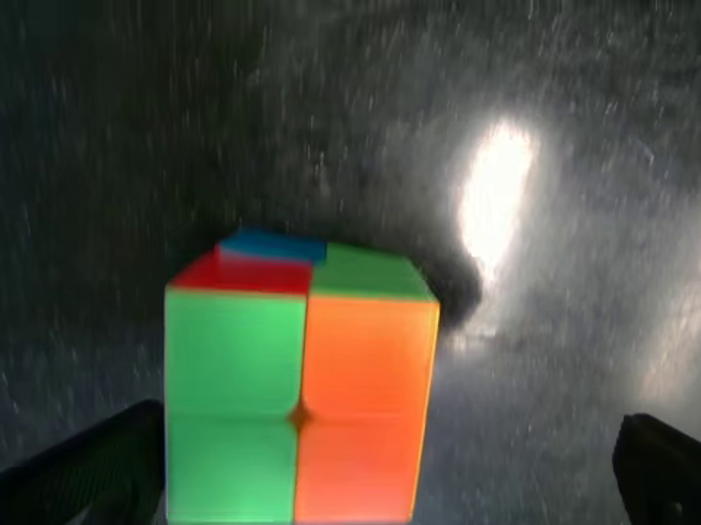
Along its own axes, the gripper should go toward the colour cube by 0.020 metres to the left and 0.008 metres up.
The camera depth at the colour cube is 0.095 metres.
